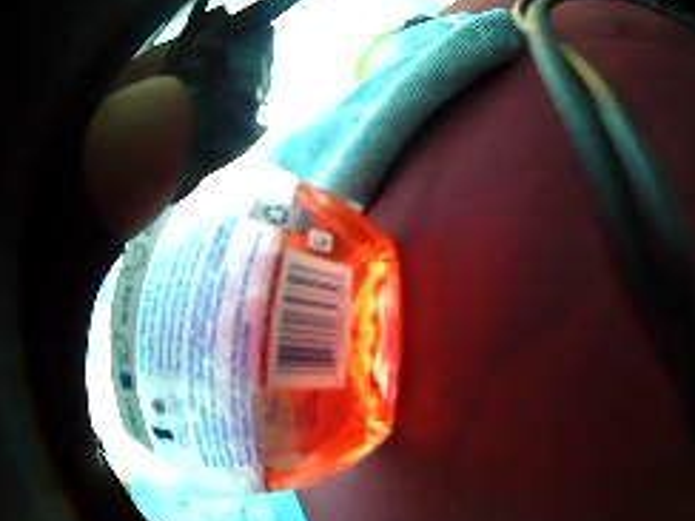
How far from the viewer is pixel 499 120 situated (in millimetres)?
57

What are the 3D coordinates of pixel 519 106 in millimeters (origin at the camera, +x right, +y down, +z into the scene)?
(48, -51, 49)

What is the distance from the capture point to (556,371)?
0.095ft

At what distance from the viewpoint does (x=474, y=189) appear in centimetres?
6.4

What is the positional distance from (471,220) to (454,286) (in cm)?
2.1

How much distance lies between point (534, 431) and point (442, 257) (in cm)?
5.8

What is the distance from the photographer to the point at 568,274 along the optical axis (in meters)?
0.032

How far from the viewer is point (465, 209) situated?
0.066 m

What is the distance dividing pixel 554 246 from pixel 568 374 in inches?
1.11

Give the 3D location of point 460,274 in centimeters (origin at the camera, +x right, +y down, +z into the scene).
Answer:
(3.3, 0.4, 6.3)

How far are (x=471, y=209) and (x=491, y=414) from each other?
0.060m

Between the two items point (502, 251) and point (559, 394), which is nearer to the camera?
point (559, 394)

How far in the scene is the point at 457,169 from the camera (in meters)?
0.073

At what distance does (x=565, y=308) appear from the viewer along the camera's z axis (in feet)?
0.102

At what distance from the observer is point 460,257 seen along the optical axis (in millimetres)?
64

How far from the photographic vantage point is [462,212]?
0.067 meters

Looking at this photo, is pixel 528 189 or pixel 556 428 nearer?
pixel 556 428

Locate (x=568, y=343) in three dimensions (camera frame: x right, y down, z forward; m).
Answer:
(0.042, 0.016, 0.029)
